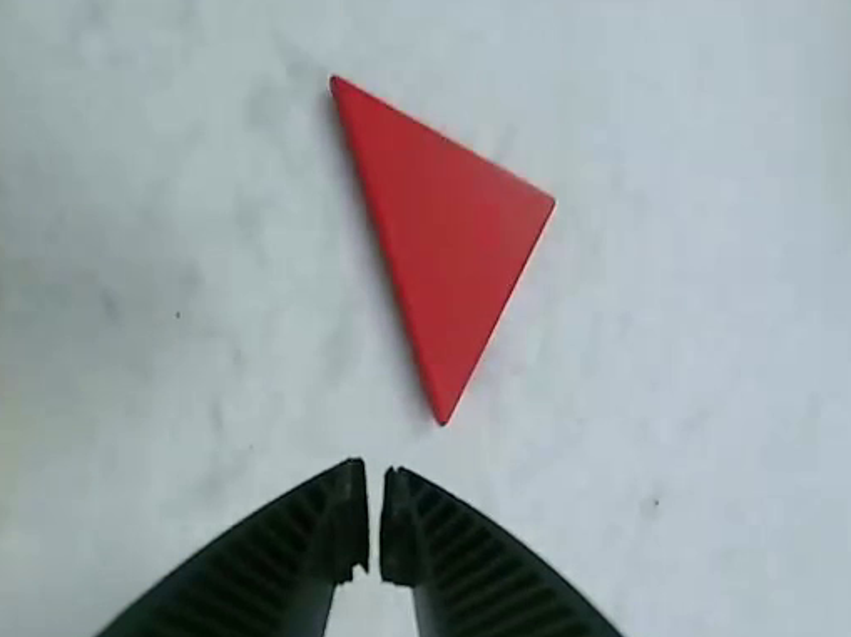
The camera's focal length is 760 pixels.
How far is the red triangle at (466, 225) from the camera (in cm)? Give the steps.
Real size: about 5.1 cm
Endpoints: (383, 251), (552, 199)
Apparent size = sqrt((552 - 383)^2 + (251 - 199)^2) = 177 px
Depth = focal length * real size / apparent size = 760 * 5.1 / 177 = 21.9 cm
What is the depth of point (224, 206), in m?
0.202
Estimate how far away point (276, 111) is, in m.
0.204
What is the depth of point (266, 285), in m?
0.204
